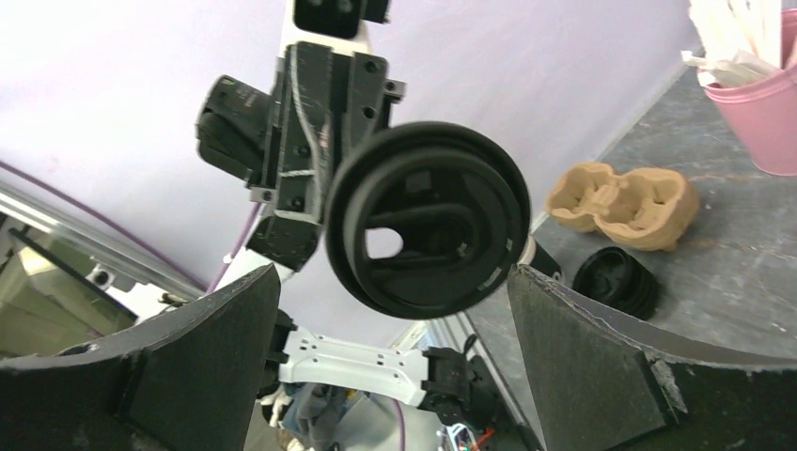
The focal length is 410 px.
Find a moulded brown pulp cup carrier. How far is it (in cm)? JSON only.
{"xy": [637, 206], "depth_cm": 57.6}
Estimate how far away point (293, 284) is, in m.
0.827
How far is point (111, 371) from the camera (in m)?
0.062
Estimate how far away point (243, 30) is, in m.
0.620
